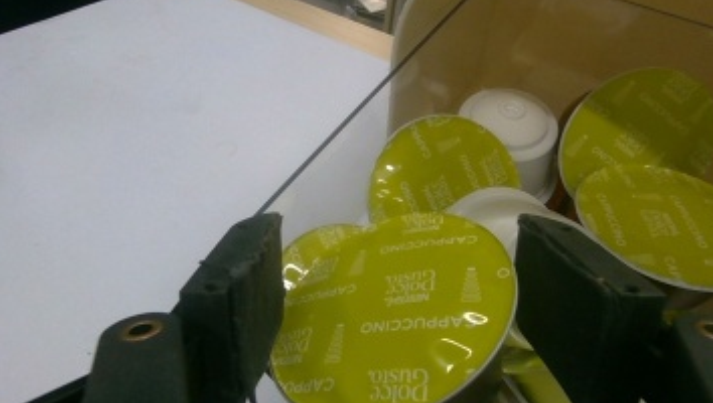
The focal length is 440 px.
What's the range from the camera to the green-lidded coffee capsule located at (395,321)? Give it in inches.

2.8 in

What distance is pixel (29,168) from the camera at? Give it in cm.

31.6 cm

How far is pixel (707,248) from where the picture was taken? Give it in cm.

12.1 cm

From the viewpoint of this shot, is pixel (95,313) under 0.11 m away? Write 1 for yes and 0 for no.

0

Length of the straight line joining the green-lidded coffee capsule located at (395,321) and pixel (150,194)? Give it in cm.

28.3 cm

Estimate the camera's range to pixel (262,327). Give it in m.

0.075 m

